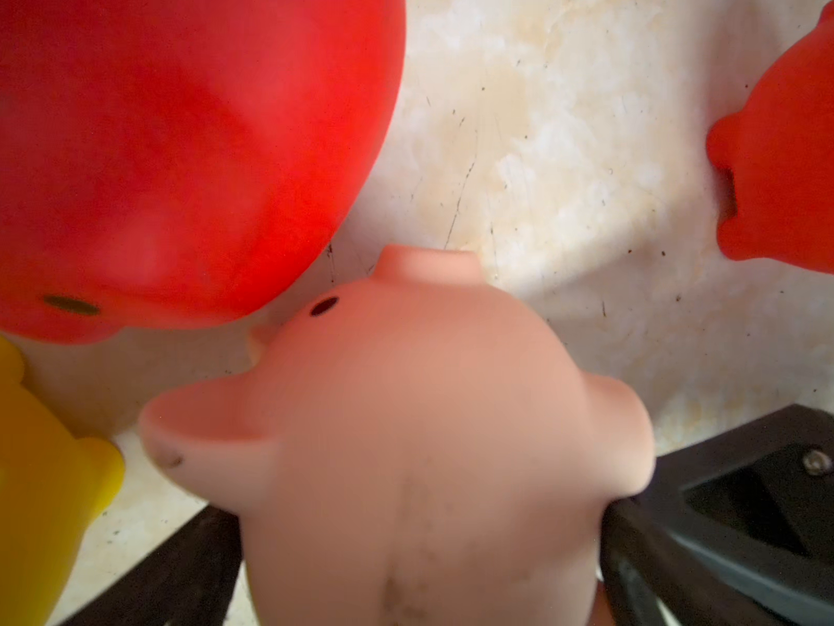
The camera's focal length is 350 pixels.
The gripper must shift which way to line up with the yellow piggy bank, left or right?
Left.
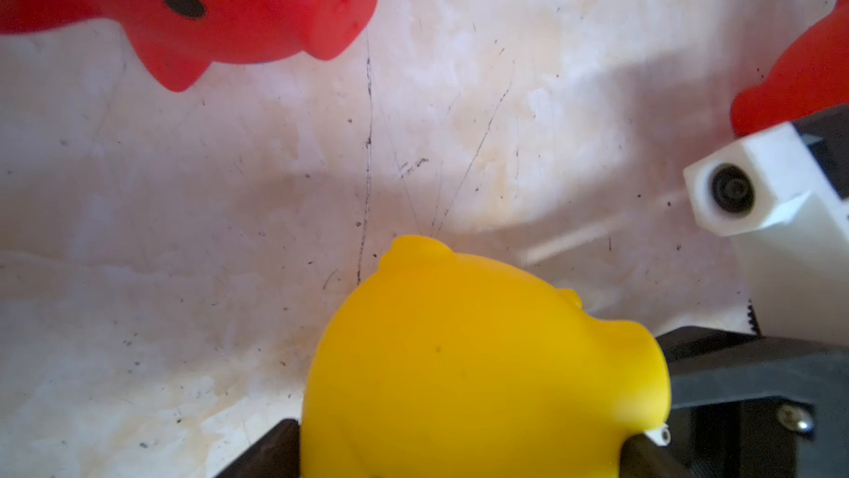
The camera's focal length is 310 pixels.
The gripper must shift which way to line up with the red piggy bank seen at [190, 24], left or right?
Left.
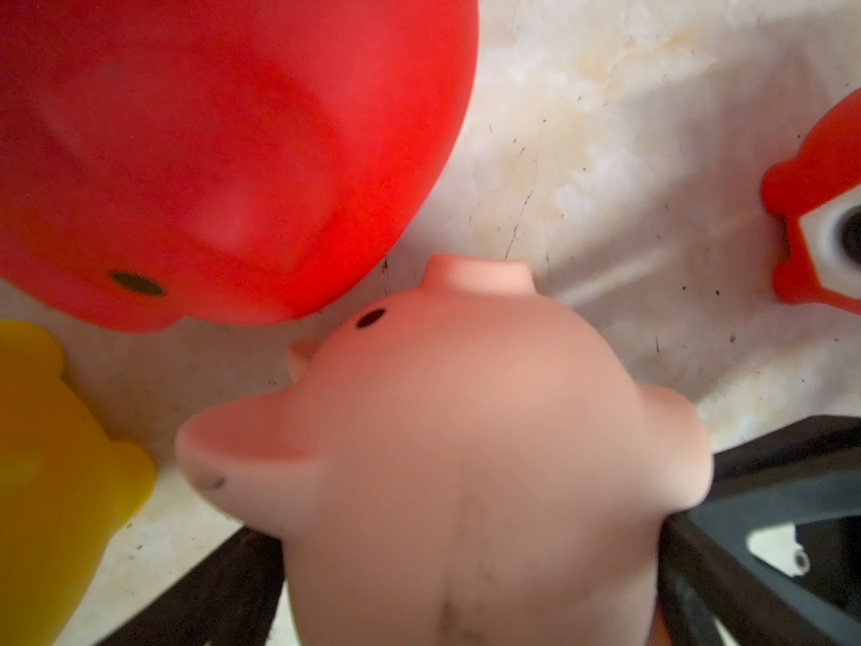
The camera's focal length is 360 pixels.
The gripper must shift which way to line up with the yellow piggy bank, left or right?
Left.
